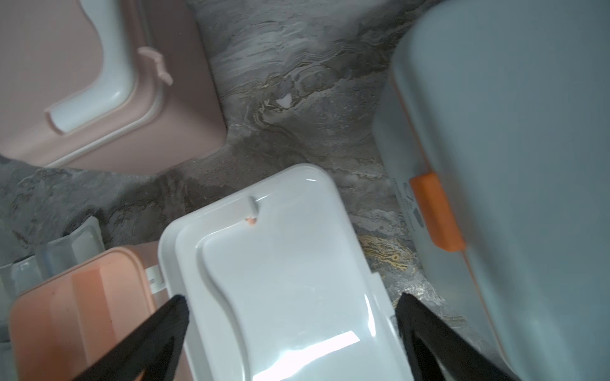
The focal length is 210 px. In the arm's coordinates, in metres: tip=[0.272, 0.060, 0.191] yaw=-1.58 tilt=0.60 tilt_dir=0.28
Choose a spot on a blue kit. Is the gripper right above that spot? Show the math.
Blue kit: at (511, 165)
Spot straight below the gripper: (323, 245)
Gap right in the image ≈ 0.105 m
Gap up in the image ≈ 0.063 m
Image right, in the arm's axes = (cos(yaw), sin(yaw)) = (cos(-1.58), sin(-1.58)) = (-0.009, -1.000)
Image up, in the arm's axes = (-sin(yaw), cos(yaw)) = (1.000, -0.009)
Move = gap right × image right + gap up × image up = 0.105 × (-0.009, -1.000) + 0.063 × (1.000, -0.009) = (0.062, -0.106) m
New position = tip + move = (0.272, 0.060) + (0.062, -0.106) = (0.334, -0.046) m
Length of the move = √(0.062² + (-0.106)²) = 0.123 m
Lined up (within 0.02 m)? 0.123 ≥ 0.02, so no
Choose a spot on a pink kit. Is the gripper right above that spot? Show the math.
Pink kit: at (98, 83)
Spot straight below the gripper: (323, 245)
Gap right in the image ≈ -0.159 m
Gap up in the image ≈ 0.130 m
Image right, in the arm's axes = (cos(yaw), sin(yaw)) = (cos(-1.58), sin(-1.58)) = (-0.009, -1.000)
Image up, in the arm's axes = (-sin(yaw), cos(yaw)) = (1.000, -0.009)
Move = gap right × image right + gap up × image up = -0.159 × (-0.009, -1.000) + 0.130 × (1.000, -0.009) = (0.131, 0.158) m
New position = tip + move = (0.272, 0.060) + (0.131, 0.158) = (0.403, 0.218) m
Length of the move = √(0.131² + 0.158²) = 0.205 m
Lined up (within 0.02 m)? 0.205 ≥ 0.02, so no
